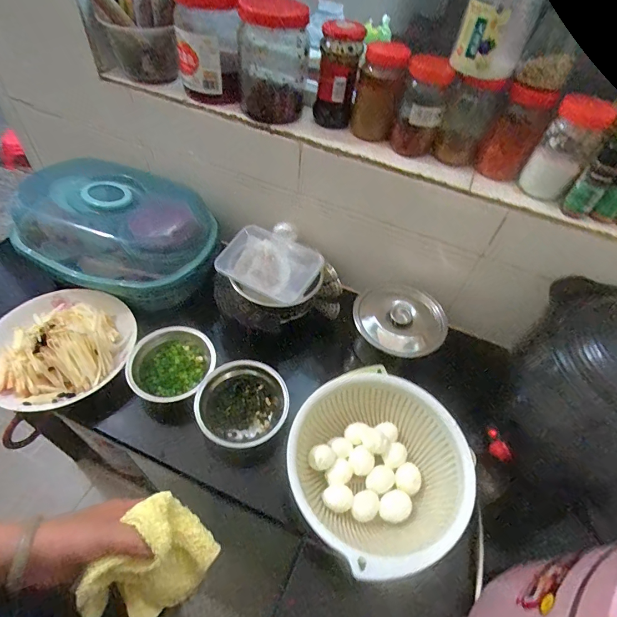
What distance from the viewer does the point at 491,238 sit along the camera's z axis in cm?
60.0

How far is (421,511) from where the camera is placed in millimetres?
508

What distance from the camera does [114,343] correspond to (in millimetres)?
639

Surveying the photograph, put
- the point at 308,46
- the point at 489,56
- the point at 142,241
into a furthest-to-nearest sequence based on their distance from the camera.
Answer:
the point at 142,241
the point at 308,46
the point at 489,56

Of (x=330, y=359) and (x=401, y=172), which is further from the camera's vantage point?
(x=330, y=359)

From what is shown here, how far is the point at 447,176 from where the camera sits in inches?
23.11

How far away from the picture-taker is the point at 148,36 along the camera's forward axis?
0.60 metres

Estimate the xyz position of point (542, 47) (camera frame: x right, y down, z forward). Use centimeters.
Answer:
(29.2, -32.5, 47.7)

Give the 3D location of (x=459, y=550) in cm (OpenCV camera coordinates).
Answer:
(19.8, 31.8, 50.4)

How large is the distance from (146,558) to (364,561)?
0.22 meters

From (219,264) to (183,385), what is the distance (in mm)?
210

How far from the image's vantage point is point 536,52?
483mm

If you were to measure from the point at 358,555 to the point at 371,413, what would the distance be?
204mm

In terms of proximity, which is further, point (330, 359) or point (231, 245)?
point (330, 359)

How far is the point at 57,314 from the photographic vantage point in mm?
620

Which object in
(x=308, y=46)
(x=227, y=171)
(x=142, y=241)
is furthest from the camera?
(x=227, y=171)

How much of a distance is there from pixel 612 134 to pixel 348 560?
601 millimetres

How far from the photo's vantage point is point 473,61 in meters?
0.49

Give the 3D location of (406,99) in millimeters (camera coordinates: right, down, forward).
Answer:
(142, -301, 552)

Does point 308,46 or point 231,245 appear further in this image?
point 231,245

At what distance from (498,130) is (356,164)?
0.21 meters

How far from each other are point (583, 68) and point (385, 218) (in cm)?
31.4

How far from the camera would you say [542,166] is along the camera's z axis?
529 millimetres
